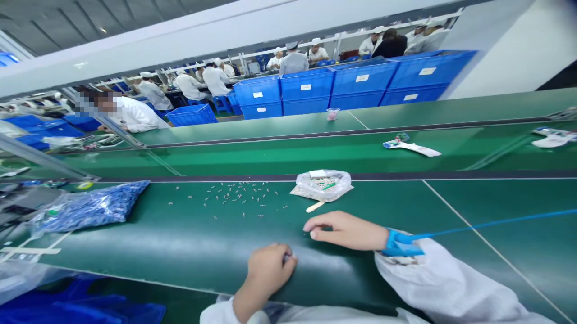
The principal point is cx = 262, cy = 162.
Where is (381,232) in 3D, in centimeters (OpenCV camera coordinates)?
(17.7, 13.9, 21.2)

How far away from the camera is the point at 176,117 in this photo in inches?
79.02

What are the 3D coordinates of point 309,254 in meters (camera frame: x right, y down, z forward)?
(0.104, 0.275, 0.319)

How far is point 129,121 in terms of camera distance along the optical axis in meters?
1.202

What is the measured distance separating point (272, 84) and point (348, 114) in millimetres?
1090

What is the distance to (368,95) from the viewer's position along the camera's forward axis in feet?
5.284

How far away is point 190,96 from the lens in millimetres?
3346

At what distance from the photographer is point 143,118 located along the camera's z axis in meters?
1.202

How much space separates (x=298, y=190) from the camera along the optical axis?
1.431 ft

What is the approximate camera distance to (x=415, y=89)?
1540mm

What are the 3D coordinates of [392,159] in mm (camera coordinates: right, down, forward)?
(542, -15, 594)

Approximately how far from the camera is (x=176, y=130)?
150.8cm

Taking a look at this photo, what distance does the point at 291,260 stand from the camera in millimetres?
297
